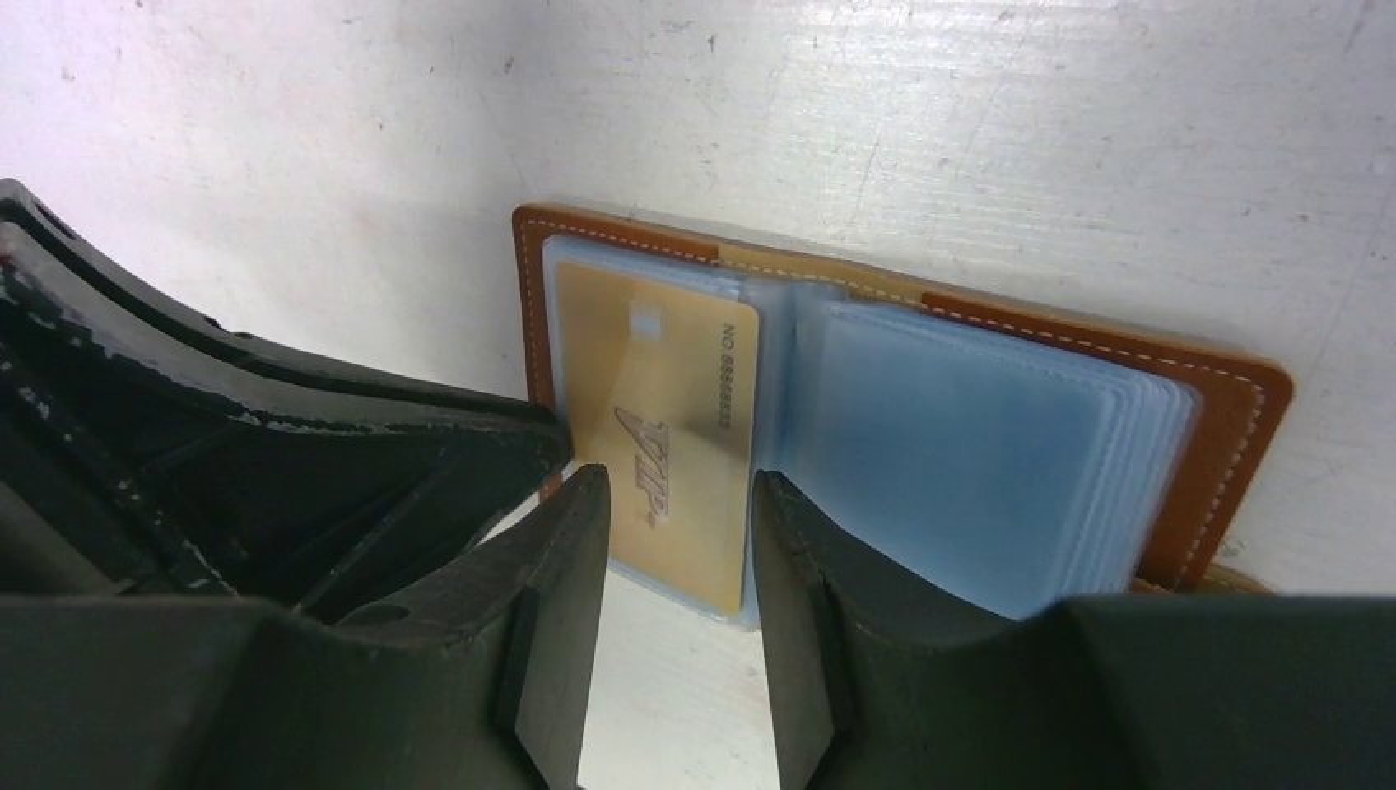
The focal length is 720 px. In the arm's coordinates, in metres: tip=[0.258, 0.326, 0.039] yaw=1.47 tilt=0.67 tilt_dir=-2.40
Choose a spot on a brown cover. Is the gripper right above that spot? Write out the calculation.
Brown cover: pixel (1243, 385)
Going straight down, the gripper lands at: (721, 442)
Gap right in the picture ≈ 0.092 m
Gap up in the picture ≈ 0.032 m
Picture right, in the arm's axes = (cos(yaw), sin(yaw)) = (cos(1.47), sin(1.47)) = (0.101, 0.995)
Picture up, in the arm's axes = (-sin(yaw), cos(yaw)) = (-0.995, 0.101)
Move = gap right × picture right + gap up × picture up = 0.092 × (0.101, 0.995) + 0.032 × (-0.995, 0.101) = (-0.023, 0.095) m
Target = tip + move = (0.258, 0.326) + (-0.023, 0.095) = (0.235, 0.421) m
Distance to move = √((-0.023)² + 0.095²) = 0.098 m
Lined up (within 0.02 m)? 0.098 ≥ 0.02, so no
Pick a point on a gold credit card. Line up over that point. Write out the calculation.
Gold credit card: pixel (656, 349)
Going straight down, the gripper lands at: (721, 442)
Gap right in the picture ≈ -0.017 m
Gap up in the picture ≈ 0.019 m
Picture right, in the arm's axes = (cos(yaw), sin(yaw)) = (cos(1.47), sin(1.47)) = (0.101, 0.995)
Picture up, in the arm's axes = (-sin(yaw), cos(yaw)) = (-0.995, 0.101)
Move = gap right × picture right + gap up × picture up = -0.017 × (0.101, 0.995) + 0.019 × (-0.995, 0.101) = (-0.021, -0.015) m
Target = tip + move = (0.258, 0.326) + (-0.021, -0.015) = (0.237, 0.311) m
Distance to move = √((-0.021)² + (-0.015)²) = 0.026 m
Lined up before moving (within 0.02 m)? 0.026 ≥ 0.02, so no
